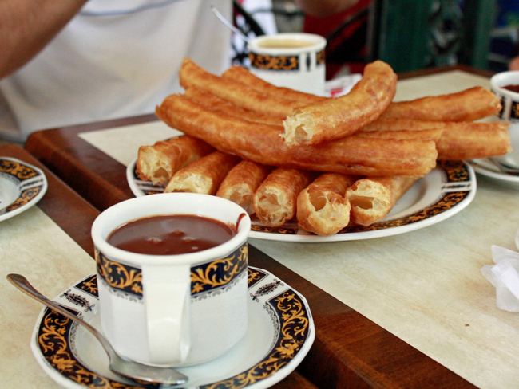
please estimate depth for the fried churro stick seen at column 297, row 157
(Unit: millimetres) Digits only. 615
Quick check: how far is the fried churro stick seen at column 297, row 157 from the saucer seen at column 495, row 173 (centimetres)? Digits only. 17.6
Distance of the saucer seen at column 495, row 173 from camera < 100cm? yes
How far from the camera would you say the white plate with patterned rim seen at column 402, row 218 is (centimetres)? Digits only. 59.9
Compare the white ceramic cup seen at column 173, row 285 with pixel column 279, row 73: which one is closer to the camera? white ceramic cup seen at column 173, row 285
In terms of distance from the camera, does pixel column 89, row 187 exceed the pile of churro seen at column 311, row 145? yes
